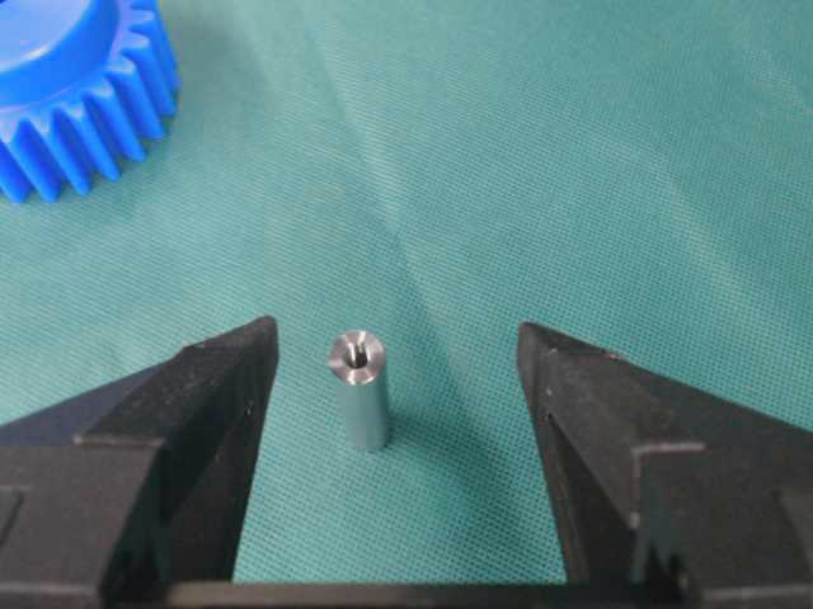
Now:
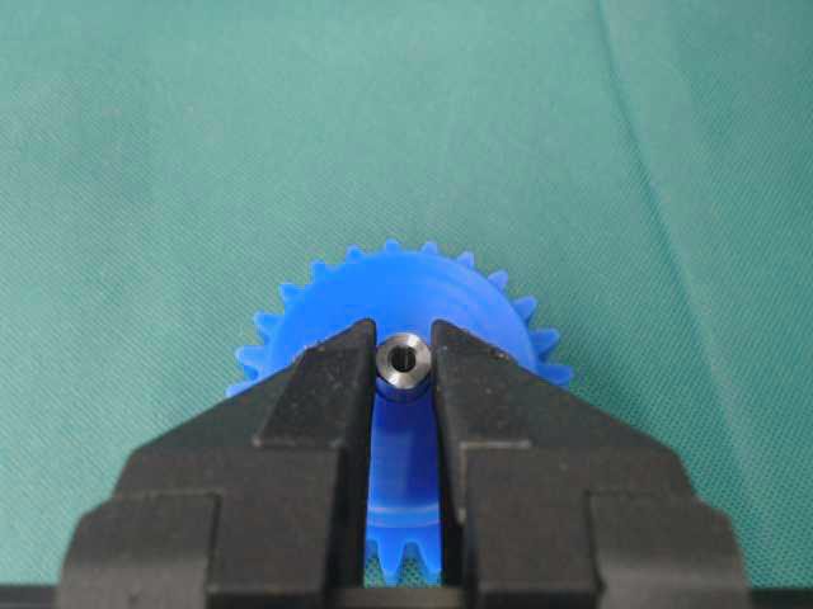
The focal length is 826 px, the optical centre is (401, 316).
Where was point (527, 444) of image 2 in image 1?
on the gripper
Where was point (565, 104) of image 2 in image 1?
out of view
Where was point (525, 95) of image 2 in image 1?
out of view
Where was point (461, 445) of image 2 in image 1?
on the gripper
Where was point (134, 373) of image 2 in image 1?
out of view
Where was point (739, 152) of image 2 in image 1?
out of view
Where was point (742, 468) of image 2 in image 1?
[332, 72]
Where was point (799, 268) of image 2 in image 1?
out of view
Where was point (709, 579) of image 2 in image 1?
on the gripper
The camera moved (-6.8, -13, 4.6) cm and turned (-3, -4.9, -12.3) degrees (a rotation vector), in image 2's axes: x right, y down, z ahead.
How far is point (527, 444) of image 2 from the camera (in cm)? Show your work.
Match in image 1: it moves with the camera, so can't triangulate
Depth ≈ 9.7 cm
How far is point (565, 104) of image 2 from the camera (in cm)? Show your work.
Match in image 1: out of view, so can't triangulate
Depth ≈ 25.4 cm
